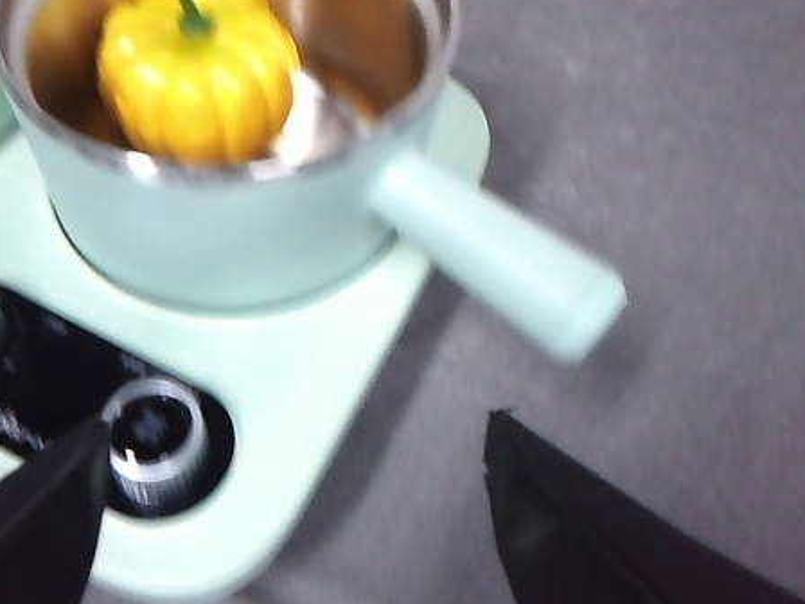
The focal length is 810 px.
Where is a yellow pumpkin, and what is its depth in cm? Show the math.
Position in the image: (198, 60)
Edge pixels: (98, 49), (291, 86)
Size in the image = √((291 - 98)² + (86 - 49)²) = 197 px
True size ≈ 7.6 cm
Depth = focal length · true size / size in the image = 810 · 7.6 / 197 = 31.2 cm
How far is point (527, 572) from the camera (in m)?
0.104
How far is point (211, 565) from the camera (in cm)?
25.0
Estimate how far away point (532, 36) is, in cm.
47.2
